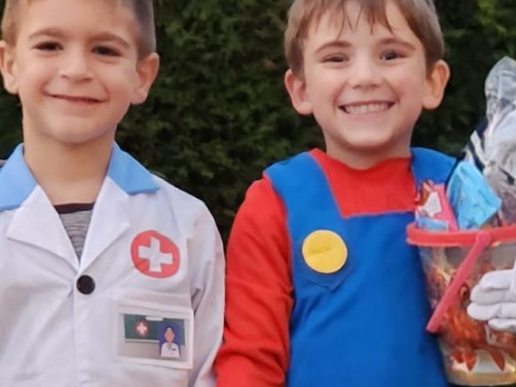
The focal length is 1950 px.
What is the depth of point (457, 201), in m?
2.834
